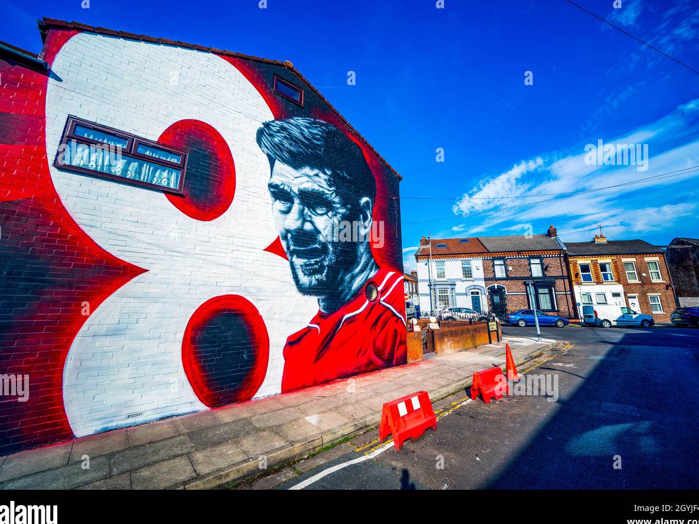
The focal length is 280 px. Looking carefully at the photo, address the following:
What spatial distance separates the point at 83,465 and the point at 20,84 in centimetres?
608

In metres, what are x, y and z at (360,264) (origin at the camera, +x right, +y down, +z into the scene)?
(0.37, 0.10, 9.11)

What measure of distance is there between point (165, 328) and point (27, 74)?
4.90 meters

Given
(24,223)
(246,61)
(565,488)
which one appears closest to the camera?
(565,488)

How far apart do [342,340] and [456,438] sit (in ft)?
13.7

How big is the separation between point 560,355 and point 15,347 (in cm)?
1583

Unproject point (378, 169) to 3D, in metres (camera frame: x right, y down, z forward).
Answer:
(1.12, -3.53, 10.44)

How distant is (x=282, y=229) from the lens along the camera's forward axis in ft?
24.1

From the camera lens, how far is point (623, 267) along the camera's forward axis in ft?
86.6

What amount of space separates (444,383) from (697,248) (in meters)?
38.7

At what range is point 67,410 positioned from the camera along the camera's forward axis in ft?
14.7

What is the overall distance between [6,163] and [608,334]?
26.1 metres

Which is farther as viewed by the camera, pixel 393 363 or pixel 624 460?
pixel 393 363

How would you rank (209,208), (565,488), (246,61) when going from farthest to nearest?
(246,61) → (209,208) → (565,488)

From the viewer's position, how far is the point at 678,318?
21.9 metres

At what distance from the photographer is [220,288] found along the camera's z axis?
6.18 m

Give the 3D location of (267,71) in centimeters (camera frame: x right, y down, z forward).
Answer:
(-232, -546, 786)

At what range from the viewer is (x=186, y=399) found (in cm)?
555

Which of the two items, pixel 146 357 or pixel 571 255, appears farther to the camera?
pixel 571 255

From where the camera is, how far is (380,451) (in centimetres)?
434

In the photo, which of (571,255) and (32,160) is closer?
(32,160)

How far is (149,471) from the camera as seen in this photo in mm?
3643

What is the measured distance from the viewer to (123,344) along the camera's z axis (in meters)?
5.00
